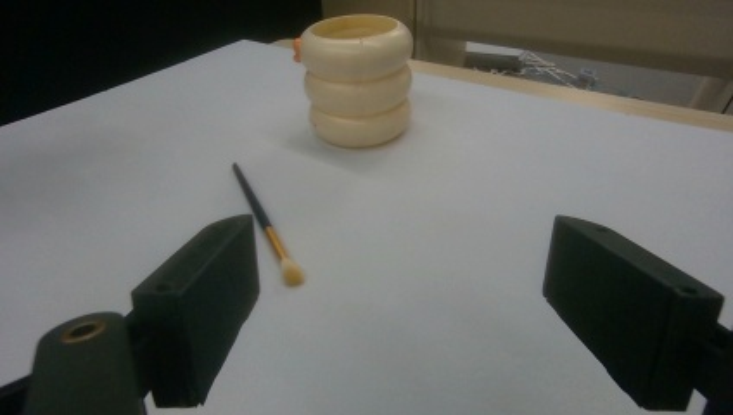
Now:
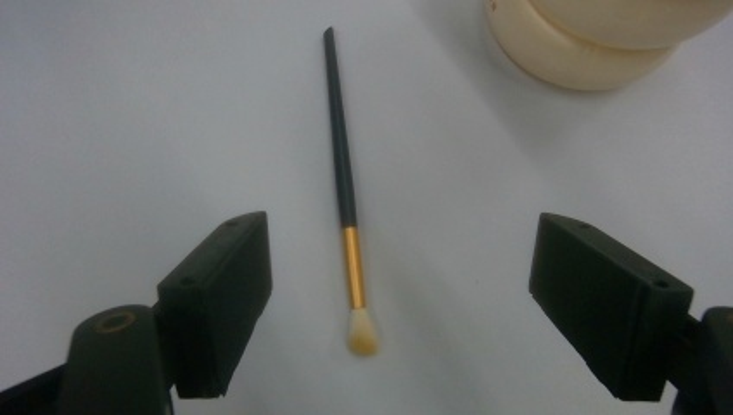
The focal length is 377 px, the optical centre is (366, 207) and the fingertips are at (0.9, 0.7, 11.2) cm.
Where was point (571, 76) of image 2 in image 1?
[364, 136]
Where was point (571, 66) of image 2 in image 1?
[360, 130]
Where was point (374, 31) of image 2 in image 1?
[260, 158]
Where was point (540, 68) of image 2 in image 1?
[349, 140]
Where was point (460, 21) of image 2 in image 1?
[304, 141]
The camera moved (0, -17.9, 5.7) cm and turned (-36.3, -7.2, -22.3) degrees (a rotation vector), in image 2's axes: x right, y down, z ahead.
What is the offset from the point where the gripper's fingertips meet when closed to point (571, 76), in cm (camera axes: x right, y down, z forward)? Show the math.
Match in image 1: (364, 136)
Lens distortion: small
With the camera's turn undone = (364, 136) rotated by (36.3, 7.2, 22.3) degrees = (523, -172)
Disparity in y = -172 - 76 = -248 px
Pixels from centre = -172 - 207 = -379 px
Depth = (focal length * move down - pixels from centre * move ahead) / disparity = (377 * (-17.9) - (-379) * 5.7) / (-248) = (-6748.3 - (-2160.3)) / (-248) = -4588 / (-248) = 18.5 cm
Right of the camera: about 10.2 cm
Down from the camera: about -6.5 cm
Offset = (right, down, depth) - fingertips = (10.2, -6.5, 18.5) - (0.9, 0.7, 11.2) = (9.3, -7.2, 7.3) cm
Between the fingers? no
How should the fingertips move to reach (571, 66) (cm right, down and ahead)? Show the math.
Match in image 1: (360, 130)
Lens distortion: small
With the camera's turn undone = (360, 130) rotated by (36.3, 7.2, 22.3) degrees = (522, -186)
Disparity in y = -186 - 66 = -252 px
Pixels from centre = -186 - 207 = -393 px
Depth = (focal length * move down - pixels from centre * move ahead) / disparity = (377 * (-17.9) - (-393) * 5.7) / (-252) = (-6748.3 - (-2240.1)) / (-252) = -4508.2 / (-252) = 17.9 cm
Right of the camera = (x - centre x) * depth / focal length = (571 - 366) * 17.9 / 377 = 9.7 cm
Down from the camera = (y - centre y) * depth / focal length = (66 - 207) * 17.9 / 377 = -6.7 cm
Offset = (right, down, depth) - fingertips = (9.7, -6.7, 17.9) - (0.9, 0.7, 11.2) = (8.8, -7.4, 6.7) cm
Between the fingers? no
